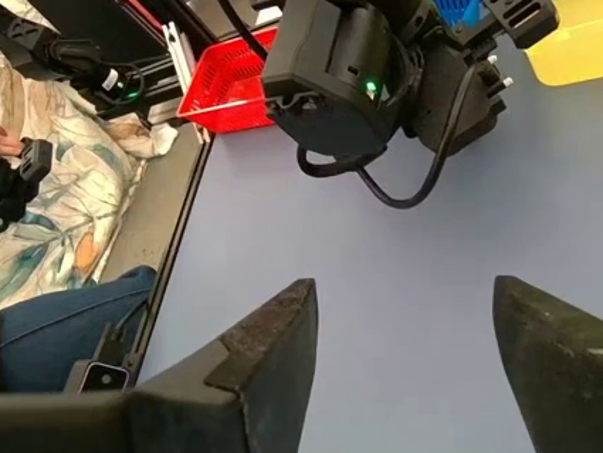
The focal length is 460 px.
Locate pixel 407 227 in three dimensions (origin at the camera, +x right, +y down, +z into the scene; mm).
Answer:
(93, 1, 393)

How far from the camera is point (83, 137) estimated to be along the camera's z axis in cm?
202.5

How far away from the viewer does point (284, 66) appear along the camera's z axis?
21.4 centimetres

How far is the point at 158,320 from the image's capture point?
1.700 ft

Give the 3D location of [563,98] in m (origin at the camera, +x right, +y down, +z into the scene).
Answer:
(0.222, -0.109, 0.363)

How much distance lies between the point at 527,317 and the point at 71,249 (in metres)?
2.174

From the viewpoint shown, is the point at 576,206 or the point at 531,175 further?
the point at 531,175

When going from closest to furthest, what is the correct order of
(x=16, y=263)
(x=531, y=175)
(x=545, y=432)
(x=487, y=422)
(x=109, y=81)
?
(x=545, y=432)
(x=487, y=422)
(x=531, y=175)
(x=109, y=81)
(x=16, y=263)

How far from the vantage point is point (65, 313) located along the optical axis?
812 mm

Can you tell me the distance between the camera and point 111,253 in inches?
82.28

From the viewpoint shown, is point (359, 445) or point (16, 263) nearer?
point (359, 445)

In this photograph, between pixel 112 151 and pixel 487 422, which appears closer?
pixel 487 422

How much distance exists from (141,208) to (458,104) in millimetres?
2029

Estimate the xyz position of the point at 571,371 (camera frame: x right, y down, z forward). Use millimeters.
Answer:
(42, 23, 67)

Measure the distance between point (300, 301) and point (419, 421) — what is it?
0.886ft

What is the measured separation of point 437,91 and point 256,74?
391 mm

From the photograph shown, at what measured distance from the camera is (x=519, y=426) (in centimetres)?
27.8

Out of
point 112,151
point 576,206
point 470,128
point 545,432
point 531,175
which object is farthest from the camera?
point 112,151

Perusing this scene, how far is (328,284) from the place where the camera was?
1.360 feet

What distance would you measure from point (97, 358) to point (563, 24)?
55.0cm

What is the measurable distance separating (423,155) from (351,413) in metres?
0.234

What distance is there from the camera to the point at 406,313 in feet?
1.176

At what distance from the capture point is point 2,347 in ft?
2.582
